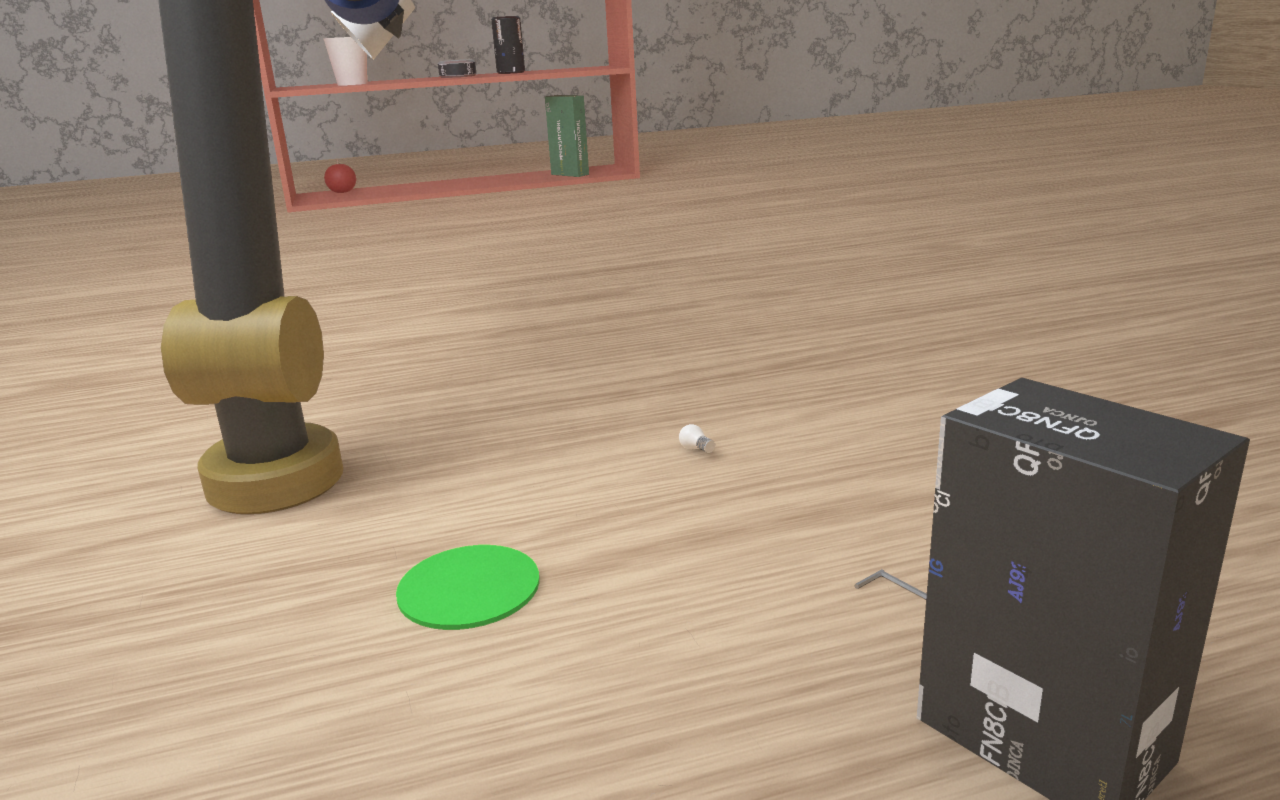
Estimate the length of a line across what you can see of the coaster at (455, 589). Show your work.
True span: about 9.3 cm
Endpoints: (397, 601), (538, 573)
Span in pixels = sqrt((538 - 397)^2 + (601 - 573)^2) = 144 px
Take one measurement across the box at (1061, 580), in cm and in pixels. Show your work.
True span: about 18.4 cm
Endpoints: (1017, 779), (1102, 399)
Span in pixels = sqrt((1102 - 1017)^2 + (779 - 399)^2) = 389 px
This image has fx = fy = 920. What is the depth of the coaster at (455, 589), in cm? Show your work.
Distance from the camera = focal length * true span / span in pixels = 920 * 9.3 / 144 = 59.4 cm
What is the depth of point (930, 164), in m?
2.164
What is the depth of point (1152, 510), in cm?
35.3
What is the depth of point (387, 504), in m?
0.733
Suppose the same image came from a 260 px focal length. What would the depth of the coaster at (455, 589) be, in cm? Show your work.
Distance from the camera = focal length * true span / span in pixels = 260 * 9.3 / 144 = 16.8 cm
